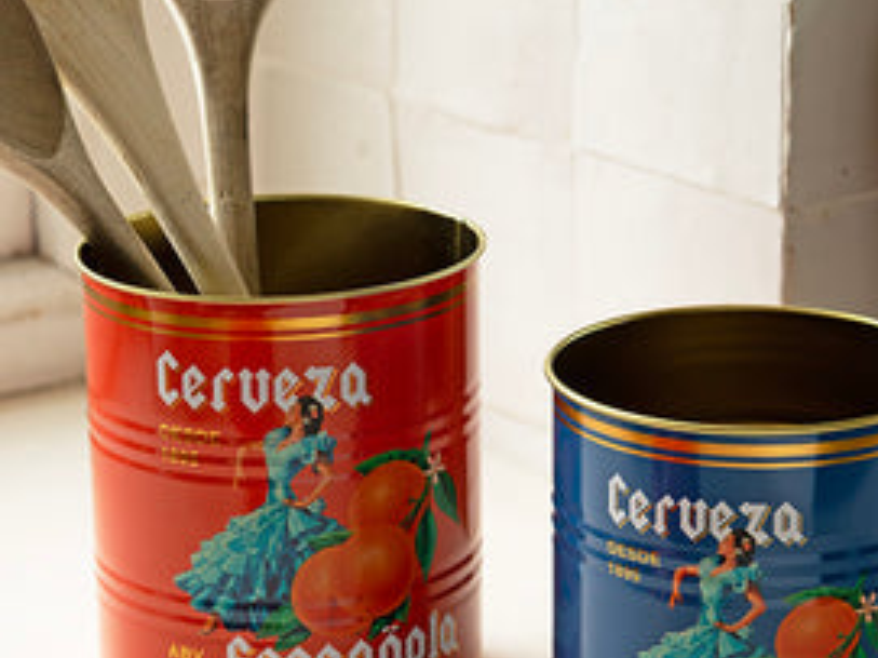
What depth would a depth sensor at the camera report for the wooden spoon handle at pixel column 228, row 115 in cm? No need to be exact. 128
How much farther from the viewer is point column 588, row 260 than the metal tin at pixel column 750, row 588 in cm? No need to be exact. 31
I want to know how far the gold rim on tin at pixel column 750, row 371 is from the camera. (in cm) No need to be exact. 125
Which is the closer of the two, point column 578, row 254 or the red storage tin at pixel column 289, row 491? red storage tin at pixel column 289, row 491
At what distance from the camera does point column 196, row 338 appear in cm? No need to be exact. 120
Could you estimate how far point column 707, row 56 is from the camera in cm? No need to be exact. 137
